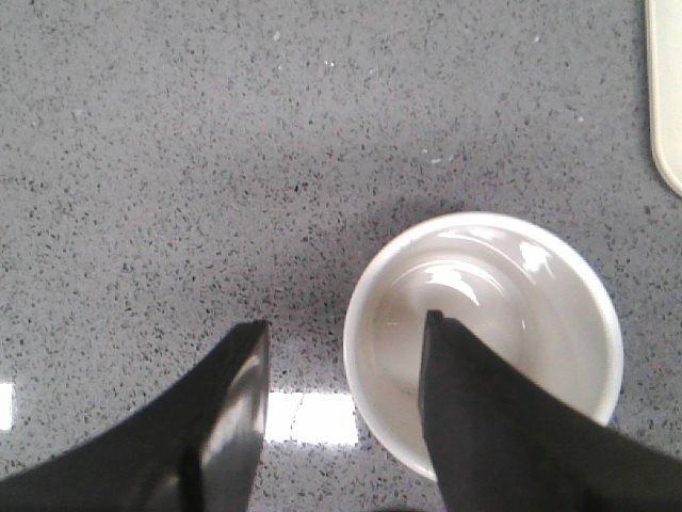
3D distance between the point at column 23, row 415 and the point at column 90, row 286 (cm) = 7.4
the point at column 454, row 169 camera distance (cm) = 28.0
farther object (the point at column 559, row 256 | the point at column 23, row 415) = point at column 23, row 415
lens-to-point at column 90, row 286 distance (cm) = 28.3
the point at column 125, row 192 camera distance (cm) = 28.9
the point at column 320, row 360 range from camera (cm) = 27.0
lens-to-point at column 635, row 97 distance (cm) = 27.9
